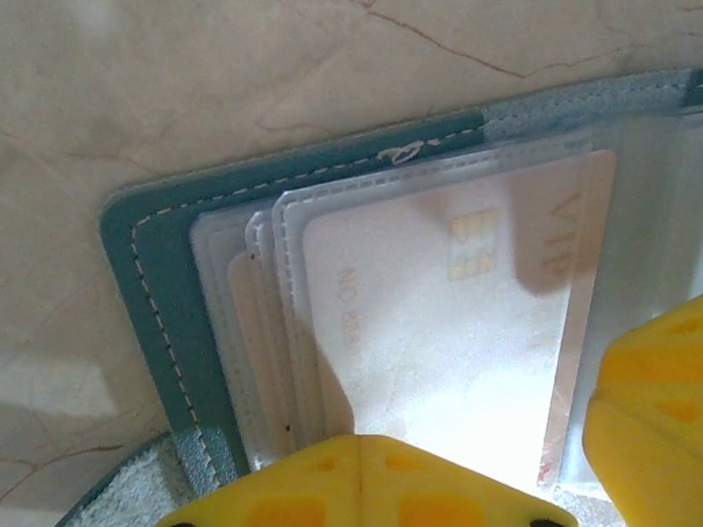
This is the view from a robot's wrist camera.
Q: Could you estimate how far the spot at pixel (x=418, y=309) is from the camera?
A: Around 0.087 m.
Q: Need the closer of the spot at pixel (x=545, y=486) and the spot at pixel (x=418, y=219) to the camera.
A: The spot at pixel (x=418, y=219).
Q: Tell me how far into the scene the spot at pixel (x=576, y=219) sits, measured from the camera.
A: Around 0.095 m.
